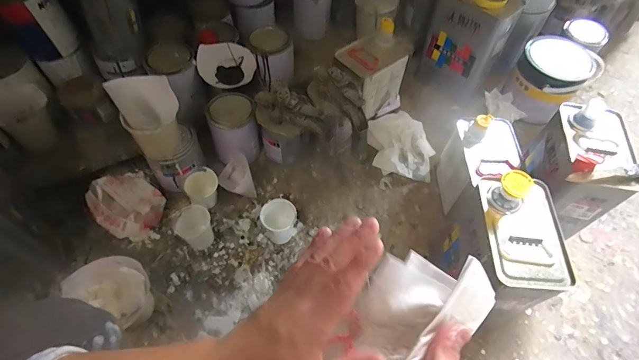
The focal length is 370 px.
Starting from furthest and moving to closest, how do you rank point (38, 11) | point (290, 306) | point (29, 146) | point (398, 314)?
point (29, 146) > point (38, 11) > point (398, 314) > point (290, 306)

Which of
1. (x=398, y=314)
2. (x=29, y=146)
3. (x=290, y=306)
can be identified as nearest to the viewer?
(x=290, y=306)

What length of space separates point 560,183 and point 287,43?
0.608 metres

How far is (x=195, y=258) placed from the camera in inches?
29.35

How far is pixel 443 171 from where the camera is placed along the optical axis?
844 mm

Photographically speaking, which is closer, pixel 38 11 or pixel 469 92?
pixel 38 11

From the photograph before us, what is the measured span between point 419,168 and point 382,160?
0.090m

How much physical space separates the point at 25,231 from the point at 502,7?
1.041m

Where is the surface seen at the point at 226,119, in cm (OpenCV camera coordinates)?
(-19.6, -12.6, 78.3)

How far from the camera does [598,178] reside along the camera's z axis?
1.862ft

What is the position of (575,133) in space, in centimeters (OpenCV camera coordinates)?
(42.2, -7.7, 61.5)

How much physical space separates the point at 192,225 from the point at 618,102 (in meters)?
1.141

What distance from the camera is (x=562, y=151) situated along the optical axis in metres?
0.616

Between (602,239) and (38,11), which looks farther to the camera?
(602,239)

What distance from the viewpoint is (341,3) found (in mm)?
1007

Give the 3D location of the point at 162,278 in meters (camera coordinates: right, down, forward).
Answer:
(-0.302, 0.190, 0.719)

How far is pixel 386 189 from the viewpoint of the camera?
0.846 meters

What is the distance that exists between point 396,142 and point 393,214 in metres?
0.165

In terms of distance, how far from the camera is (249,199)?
81.9cm

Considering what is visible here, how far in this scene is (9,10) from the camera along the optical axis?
2.197ft

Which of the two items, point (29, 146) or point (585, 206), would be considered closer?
point (585, 206)

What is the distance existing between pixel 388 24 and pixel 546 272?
638 mm

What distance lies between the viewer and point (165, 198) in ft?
2.565
